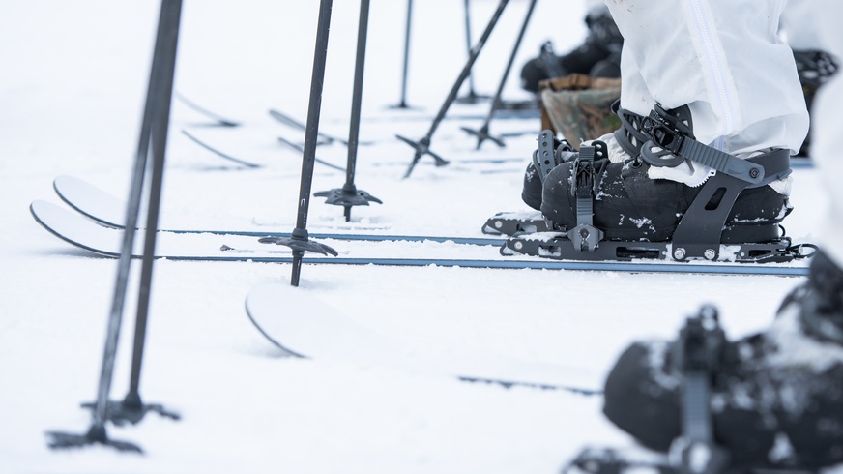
Query: Checking: how far is the plastic strap at pixel (700, 151) from my camera right now?
Result: 1.93 m
Query: How far is the ski boot strap at pixel (697, 399) away from the point at (607, 263)?
Result: 0.72 m
Query: What's the distance to the ski boot strap at pixel (697, 399) from the camera position?
Result: 1.28 m
Query: Estimate depth: the ski boot at pixel (663, 205).
Result: 1.99 m
Query: what is distance between the black ski binding at pixel (696, 217) and the ski boot at pixel (663, 205)
Result: 0.05 m
Query: Does the gap between the lens and the black pole tip at pixel (132, 410) exceed 0.67 m?
Result: Yes
